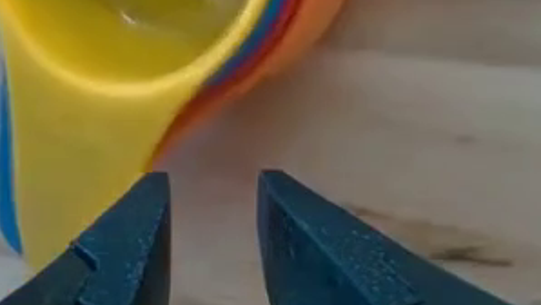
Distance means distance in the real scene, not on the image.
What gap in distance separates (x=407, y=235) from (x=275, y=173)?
0.267 feet

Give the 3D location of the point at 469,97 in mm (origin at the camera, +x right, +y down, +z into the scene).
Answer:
(51, -15, 165)

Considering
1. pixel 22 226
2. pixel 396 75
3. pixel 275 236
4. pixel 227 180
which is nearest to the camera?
pixel 275 236

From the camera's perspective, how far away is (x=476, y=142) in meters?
0.167

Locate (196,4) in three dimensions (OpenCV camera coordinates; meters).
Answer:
(-0.019, -0.039, 0.151)

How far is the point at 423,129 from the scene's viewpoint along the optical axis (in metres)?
0.170

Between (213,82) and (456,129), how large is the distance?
7.7 centimetres

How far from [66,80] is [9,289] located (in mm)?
141

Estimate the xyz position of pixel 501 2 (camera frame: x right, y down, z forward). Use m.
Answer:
(0.057, -0.038, 0.157)

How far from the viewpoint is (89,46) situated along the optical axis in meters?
0.135

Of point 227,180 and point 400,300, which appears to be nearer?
point 400,300

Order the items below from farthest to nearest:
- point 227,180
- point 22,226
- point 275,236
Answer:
point 227,180
point 22,226
point 275,236

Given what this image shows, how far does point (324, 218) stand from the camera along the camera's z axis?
0.286 feet

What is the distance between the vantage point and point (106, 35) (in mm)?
140

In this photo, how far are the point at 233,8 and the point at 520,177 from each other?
85 mm

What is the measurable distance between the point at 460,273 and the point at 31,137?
12.0 cm

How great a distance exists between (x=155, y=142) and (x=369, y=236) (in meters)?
0.059

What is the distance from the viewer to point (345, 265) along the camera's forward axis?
74 mm

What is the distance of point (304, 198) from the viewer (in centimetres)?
9.5

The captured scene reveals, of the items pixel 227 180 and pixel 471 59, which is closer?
pixel 471 59

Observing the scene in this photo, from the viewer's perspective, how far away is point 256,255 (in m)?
0.194

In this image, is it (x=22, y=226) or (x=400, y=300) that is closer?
(x=400, y=300)

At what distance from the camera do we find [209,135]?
0.190 meters
